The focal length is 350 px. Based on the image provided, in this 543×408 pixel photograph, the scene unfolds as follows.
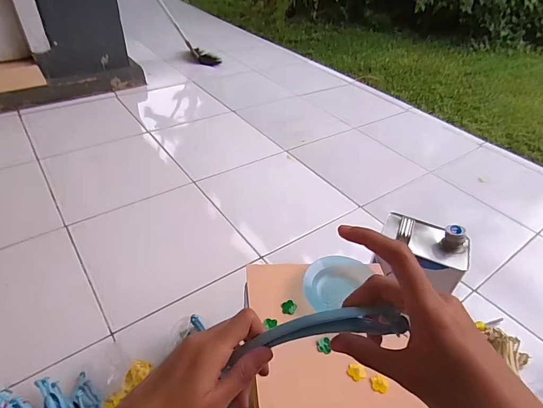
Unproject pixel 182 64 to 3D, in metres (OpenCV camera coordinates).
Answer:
(-0.497, -0.777, 1.929)

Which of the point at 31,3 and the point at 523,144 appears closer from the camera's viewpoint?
the point at 31,3

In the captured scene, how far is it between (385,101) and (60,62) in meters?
1.456

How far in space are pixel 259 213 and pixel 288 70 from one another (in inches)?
45.31

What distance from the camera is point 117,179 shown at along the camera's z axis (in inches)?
60.98

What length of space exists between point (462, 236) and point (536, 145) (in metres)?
1.688

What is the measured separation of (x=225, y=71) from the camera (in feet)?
6.331

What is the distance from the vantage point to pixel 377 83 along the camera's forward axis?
94.59 inches

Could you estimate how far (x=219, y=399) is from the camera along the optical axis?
0.773ft

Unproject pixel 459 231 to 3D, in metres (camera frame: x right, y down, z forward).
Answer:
(0.361, 0.054, 0.667)

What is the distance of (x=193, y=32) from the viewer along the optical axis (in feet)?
7.114

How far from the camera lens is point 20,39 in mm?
1334

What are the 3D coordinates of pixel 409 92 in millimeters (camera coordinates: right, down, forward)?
(915, -739, 2307)

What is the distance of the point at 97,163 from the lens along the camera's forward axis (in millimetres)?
1501

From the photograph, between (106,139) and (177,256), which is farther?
(106,139)

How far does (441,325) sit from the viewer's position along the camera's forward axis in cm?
19.9

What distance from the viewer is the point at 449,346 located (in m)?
0.196

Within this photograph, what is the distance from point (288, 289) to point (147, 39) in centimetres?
181.2

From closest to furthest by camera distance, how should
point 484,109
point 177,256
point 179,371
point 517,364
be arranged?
point 179,371 → point 517,364 → point 177,256 → point 484,109

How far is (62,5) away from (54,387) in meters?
1.377

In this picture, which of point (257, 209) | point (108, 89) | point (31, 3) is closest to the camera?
point (257, 209)

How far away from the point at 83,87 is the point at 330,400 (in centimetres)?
159.9

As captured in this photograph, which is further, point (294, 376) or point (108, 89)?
point (108, 89)
